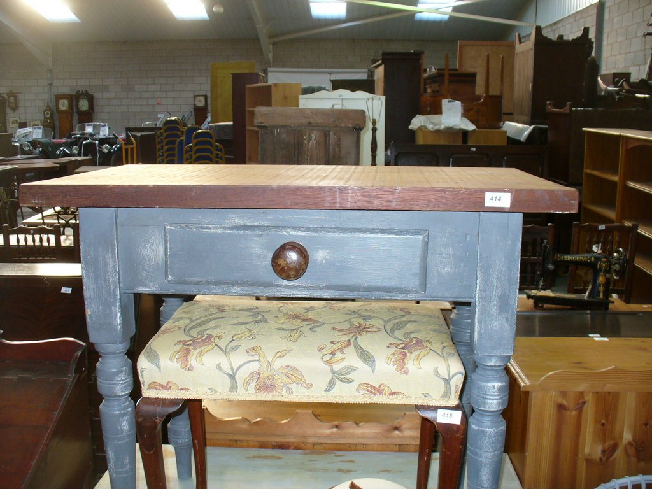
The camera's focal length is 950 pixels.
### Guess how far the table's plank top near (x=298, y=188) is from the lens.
1.79 meters

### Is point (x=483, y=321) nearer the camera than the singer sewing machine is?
Yes

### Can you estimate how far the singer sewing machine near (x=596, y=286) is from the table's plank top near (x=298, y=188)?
1.53 meters

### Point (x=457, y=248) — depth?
1.83 meters

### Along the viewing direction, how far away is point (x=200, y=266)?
1.87 meters

